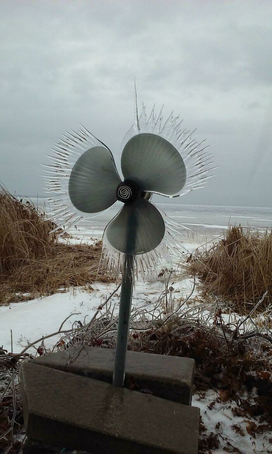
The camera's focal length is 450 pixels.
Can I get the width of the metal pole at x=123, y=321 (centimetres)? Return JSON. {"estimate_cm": 2.6}
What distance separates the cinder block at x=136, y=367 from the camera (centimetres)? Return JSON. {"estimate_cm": 121.5}
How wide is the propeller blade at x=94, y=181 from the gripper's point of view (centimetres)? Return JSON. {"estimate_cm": 15.0}
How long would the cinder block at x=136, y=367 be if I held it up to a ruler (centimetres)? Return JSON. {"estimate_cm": 43.4}
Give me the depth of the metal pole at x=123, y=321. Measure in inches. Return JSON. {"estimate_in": 42.1}
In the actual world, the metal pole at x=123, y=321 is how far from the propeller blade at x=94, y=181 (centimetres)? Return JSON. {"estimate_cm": 34.0}
